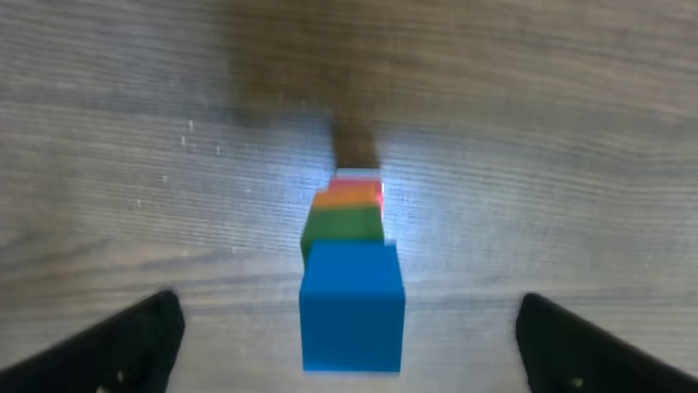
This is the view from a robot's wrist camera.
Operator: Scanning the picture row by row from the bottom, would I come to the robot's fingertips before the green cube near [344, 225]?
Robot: yes
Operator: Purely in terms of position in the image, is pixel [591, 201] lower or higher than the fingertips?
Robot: higher
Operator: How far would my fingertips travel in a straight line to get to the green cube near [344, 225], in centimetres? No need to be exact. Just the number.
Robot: 4
